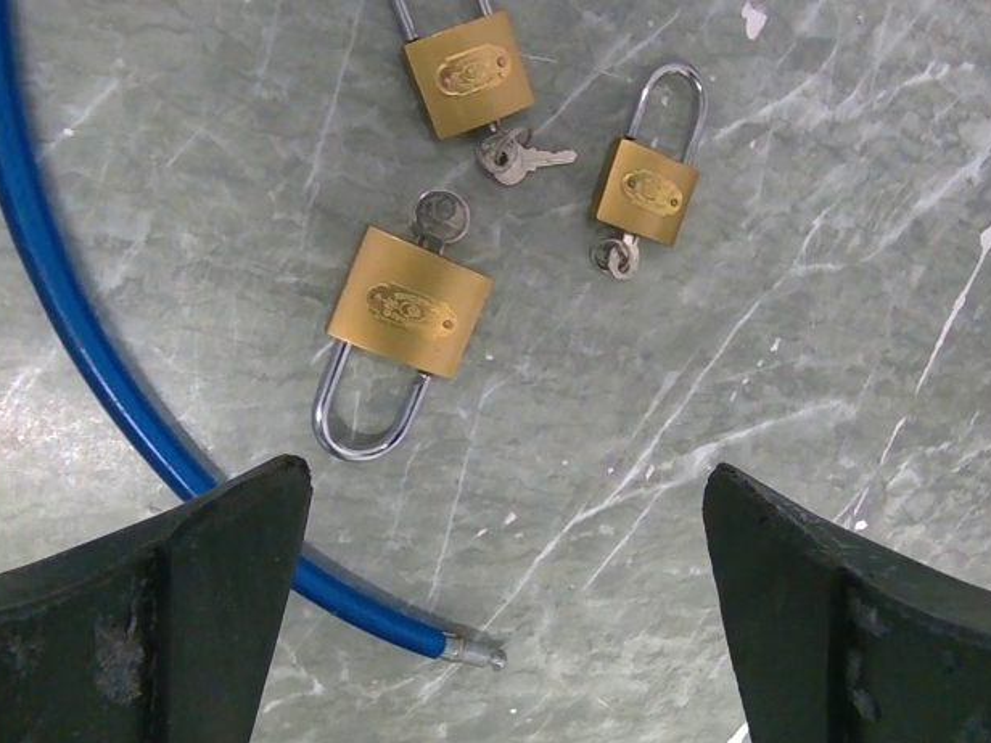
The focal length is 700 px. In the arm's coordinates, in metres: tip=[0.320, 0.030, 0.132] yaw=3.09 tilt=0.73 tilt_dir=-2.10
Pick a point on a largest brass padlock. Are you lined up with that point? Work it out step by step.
Largest brass padlock: at (412, 298)
Spot straight below the gripper: (403, 369)
Error right in the picture ≈ 0.004 m
Error up in the picture ≈ 0.025 m
Picture right, in the arm's axes = (cos(yaw), sin(yaw)) = (cos(3.09), sin(3.09)) = (-0.999, 0.052)
Picture up, in the arm's axes = (-sin(yaw), cos(yaw)) = (-0.052, -0.999)
Move = error right * picture right + error up * picture up = 0.004 * (-0.999, 0.052) + 0.025 * (-0.052, -0.999) = (-0.005, -0.025) m
Goal = tip + move = (0.320, 0.030) + (-0.005, -0.025) = (0.315, 0.005) m
Length of the move = sqrt((-0.005)^2 + (-0.025)^2) = 0.025 m
Lined up (within 0.02 m)? 0.025 >= 0.02, so no
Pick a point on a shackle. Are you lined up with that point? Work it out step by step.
Shackle: at (678, 68)
Spot straight below the gripper: (403, 369)
Error right in the picture ≈ 0.110 m
Error up in the picture ≈ 0.107 m
Picture right, in the arm's axes = (cos(yaw), sin(yaw)) = (cos(3.09), sin(3.09)) = (-0.999, 0.052)
Picture up, in the arm's axes = (-sin(yaw), cos(yaw)) = (-0.052, -0.999)
Move = error right * picture right + error up * picture up = 0.110 * (-0.999, 0.052) + 0.107 * (-0.052, -0.999) = (-0.115, -0.101) m
Goal = tip + move = (0.320, 0.030) + (-0.115, -0.101) = (0.205, -0.071) m
Length of the move = sqrt((-0.115)^2 + (-0.101)^2) = 0.153 m
Lined up (within 0.02 m)? 0.153 >= 0.02, so no
